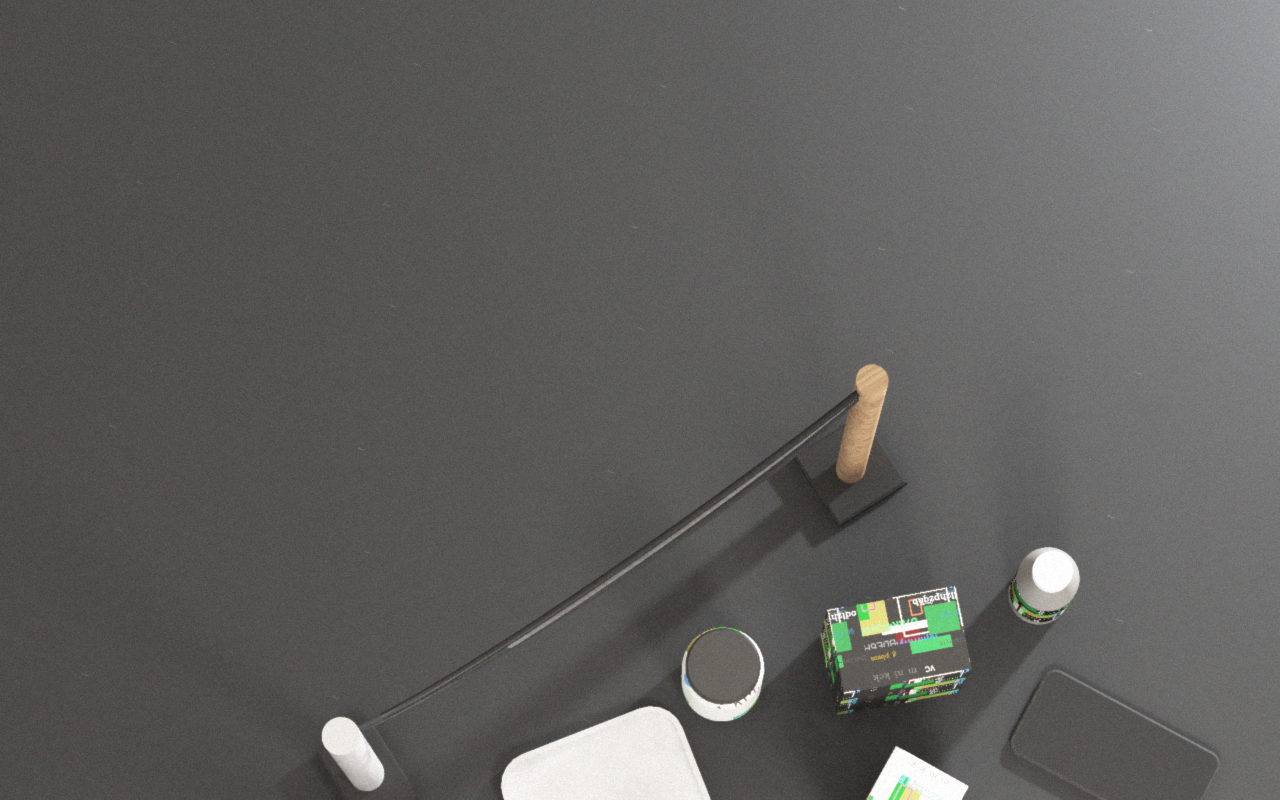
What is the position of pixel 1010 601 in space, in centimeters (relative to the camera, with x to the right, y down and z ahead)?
(29.2, 15.9, 377.4)

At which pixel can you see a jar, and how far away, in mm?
[722,674], 3654 mm

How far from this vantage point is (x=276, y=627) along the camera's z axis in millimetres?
3783

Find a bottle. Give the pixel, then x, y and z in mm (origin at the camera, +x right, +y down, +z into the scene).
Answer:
(1043,585), at (307, 141, 3641)

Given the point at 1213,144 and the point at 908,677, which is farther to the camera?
the point at 1213,144

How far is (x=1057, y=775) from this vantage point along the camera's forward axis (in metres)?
3.753

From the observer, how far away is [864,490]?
3.783 metres

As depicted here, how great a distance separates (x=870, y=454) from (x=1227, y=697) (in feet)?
1.115

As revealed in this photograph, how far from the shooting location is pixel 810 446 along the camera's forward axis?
149.22 inches

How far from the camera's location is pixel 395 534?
149.39 inches

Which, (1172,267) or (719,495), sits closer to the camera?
(719,495)

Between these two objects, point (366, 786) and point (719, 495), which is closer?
point (719, 495)

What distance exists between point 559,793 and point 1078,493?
475 mm

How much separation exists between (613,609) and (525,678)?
0.290ft

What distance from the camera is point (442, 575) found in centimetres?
378.9

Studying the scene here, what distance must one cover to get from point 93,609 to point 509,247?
439 mm

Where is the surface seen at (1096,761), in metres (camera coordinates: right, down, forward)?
(0.358, 0.284, 3.753)

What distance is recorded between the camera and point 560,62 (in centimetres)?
385.8

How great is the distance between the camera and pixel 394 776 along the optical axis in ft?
12.295
